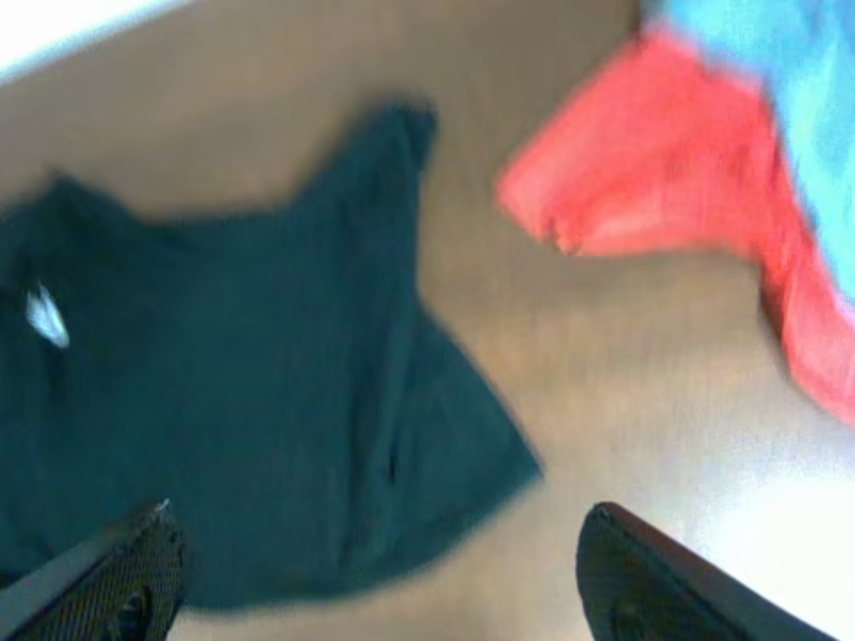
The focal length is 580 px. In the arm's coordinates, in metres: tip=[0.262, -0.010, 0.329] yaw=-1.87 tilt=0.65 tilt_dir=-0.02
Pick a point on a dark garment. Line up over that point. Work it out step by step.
Dark garment: at (246, 385)
Spot straight below the gripper: (475, 454)
Gap right in the picture: about -0.184 m
Gap up in the picture: about 0.052 m
Picture right, in the arm's axes = (cos(yaw), sin(yaw)) = (cos(-1.87), sin(-1.87)) = (-0.295, -0.956)
Picture up, in the arm's axes = (-sin(yaw), cos(yaw)) = (0.956, -0.295)
Move = gap right * picture right + gap up * picture up = -0.184 * (-0.295, -0.956) + 0.052 * (0.956, -0.295) = (0.104, 0.161) m
Target = tip + move = (0.262, -0.010) + (0.104, 0.161) = (0.366, 0.151) m
Length of the move = sqrt(0.104^2 + 0.161^2) = 0.192 m
Lined up already (within 0.02 m)? 0.192 >= 0.02, so no
